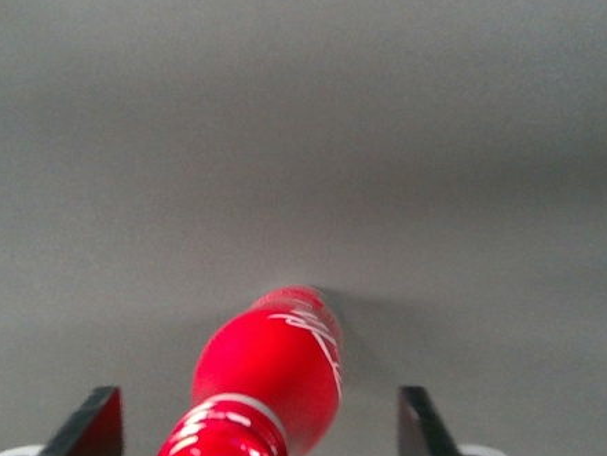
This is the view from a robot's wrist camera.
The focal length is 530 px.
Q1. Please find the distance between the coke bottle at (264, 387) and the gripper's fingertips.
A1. Distance is 2.2 centimeters.

